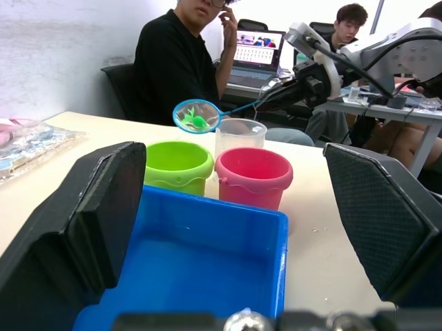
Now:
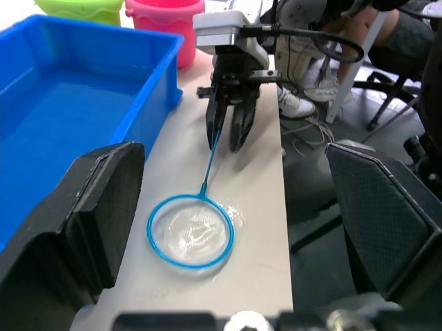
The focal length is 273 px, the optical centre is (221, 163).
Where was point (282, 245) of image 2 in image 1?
out of view
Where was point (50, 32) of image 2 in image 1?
[145, 199]
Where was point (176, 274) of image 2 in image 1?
out of view
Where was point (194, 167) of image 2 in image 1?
out of view
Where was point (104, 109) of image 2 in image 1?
[195, 294]
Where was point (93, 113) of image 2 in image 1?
[184, 299]
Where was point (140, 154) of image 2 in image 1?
on the gripper
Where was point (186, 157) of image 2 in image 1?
out of view
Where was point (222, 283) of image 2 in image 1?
out of view
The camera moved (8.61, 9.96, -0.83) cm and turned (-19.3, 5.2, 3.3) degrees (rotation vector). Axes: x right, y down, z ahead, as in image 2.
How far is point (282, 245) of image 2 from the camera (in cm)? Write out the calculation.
Match in image 1: out of view, so can't triangulate
Depth by eye ≈ 25.1 cm
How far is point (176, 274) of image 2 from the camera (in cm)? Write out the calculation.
Match in image 1: out of view, so can't triangulate
Depth by eye ≈ 22.2 cm
